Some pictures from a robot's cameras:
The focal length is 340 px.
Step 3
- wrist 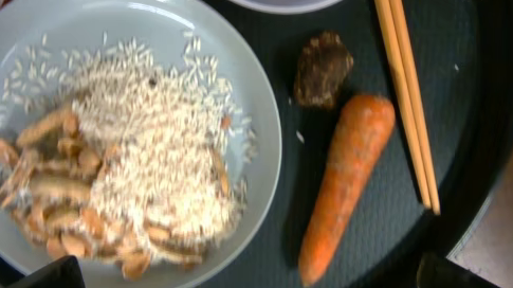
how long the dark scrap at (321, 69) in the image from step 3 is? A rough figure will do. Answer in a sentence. The overall length of the dark scrap at (321, 69) in the image from step 3 works out to 47 mm.
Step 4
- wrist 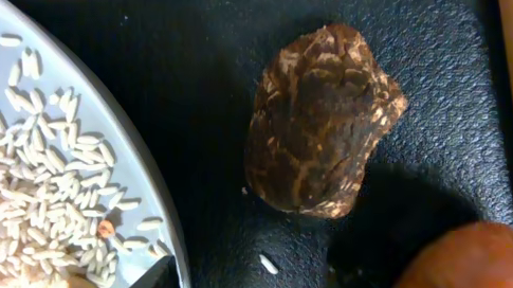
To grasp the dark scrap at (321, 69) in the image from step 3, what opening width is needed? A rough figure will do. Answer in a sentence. The breadth of the dark scrap at (321, 69) in the image from step 3 is about 30 mm.
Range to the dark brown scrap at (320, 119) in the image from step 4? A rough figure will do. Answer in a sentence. The distance between the lens and the dark brown scrap at (320, 119) in the image from step 4 is 65 mm.
